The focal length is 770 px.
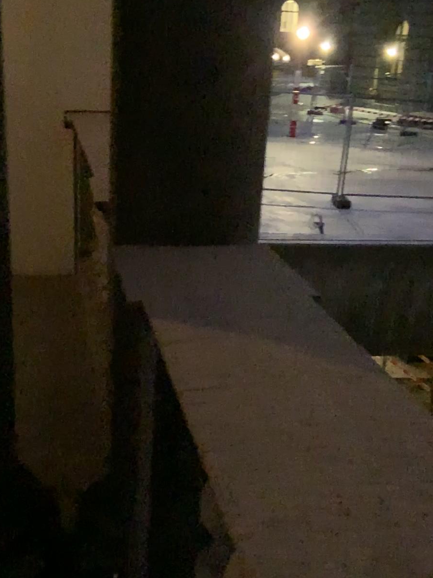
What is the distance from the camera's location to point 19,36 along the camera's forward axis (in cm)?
433

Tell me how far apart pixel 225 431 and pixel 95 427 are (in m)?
2.07

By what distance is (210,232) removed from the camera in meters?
1.94

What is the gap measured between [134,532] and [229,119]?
3.65 feet

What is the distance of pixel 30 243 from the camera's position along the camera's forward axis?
4.62m

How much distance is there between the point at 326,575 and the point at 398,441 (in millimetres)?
297

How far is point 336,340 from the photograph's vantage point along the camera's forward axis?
1.32 meters

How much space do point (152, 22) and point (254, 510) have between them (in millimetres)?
1297

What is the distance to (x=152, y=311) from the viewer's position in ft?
4.55

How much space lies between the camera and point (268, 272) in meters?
1.69

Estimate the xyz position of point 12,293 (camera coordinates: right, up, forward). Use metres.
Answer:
(-1.16, -0.03, 4.33)

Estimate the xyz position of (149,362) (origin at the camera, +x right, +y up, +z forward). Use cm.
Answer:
(-17, -18, 191)

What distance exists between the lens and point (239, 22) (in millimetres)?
1793

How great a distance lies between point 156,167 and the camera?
188 centimetres

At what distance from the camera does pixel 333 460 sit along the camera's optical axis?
0.93 m

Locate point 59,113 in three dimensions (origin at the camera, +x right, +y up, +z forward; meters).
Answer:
(-0.91, 1.02, 4.44)
